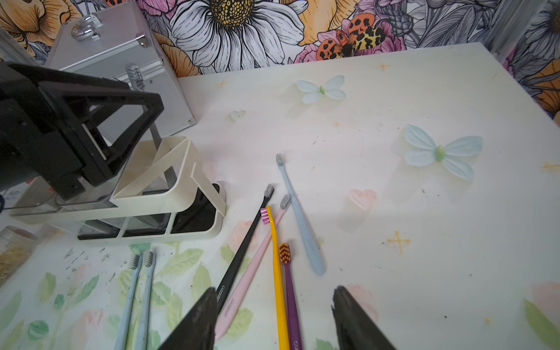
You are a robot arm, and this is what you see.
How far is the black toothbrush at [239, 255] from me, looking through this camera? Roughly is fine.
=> 260 millimeters
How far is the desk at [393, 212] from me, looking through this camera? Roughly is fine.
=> 264 millimeters
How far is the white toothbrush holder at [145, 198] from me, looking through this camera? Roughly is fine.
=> 196 millimeters
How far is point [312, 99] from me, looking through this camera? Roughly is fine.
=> 415 millimeters
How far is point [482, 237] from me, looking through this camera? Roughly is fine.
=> 233 millimeters
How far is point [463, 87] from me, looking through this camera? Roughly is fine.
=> 366 millimeters
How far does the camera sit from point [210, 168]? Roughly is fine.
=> 356 millimeters
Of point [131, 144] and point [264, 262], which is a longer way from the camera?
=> Point [264, 262]
